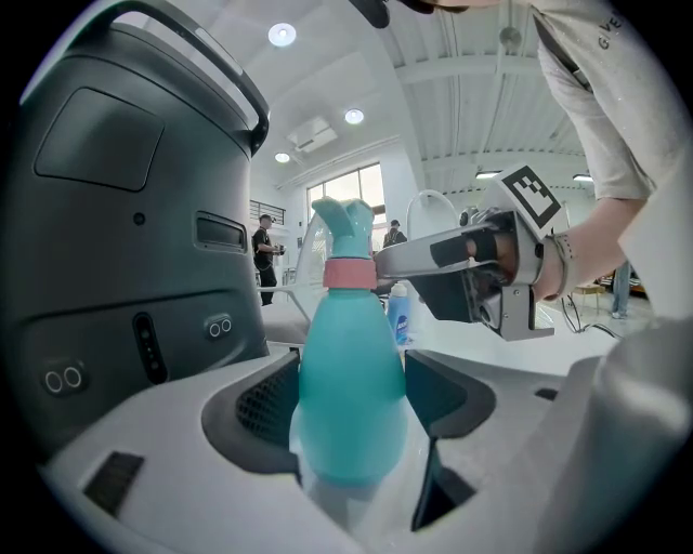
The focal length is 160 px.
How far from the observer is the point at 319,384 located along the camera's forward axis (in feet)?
0.297

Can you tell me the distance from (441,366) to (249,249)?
38.6 centimetres

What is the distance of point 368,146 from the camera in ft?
13.724

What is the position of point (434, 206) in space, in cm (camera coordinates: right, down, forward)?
(238.7, -190.4, 403.0)

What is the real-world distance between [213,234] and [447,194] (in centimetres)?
500.8

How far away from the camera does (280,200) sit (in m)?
6.250

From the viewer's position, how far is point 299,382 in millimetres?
97

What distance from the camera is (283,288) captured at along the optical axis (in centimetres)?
49.9

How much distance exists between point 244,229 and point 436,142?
3.106m

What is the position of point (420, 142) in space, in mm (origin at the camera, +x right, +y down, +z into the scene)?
(1134, -2087, 2029)

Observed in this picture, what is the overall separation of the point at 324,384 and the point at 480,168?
13.780 feet

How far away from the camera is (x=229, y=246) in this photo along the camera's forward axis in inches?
10.15

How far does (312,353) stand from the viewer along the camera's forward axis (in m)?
0.098

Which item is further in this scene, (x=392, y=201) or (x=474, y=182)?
(x=392, y=201)

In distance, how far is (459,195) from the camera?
3614mm

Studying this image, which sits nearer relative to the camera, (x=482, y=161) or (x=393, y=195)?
(x=482, y=161)

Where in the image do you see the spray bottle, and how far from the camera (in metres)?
(349, 368), 0.090 metres

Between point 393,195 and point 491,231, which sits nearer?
point 491,231
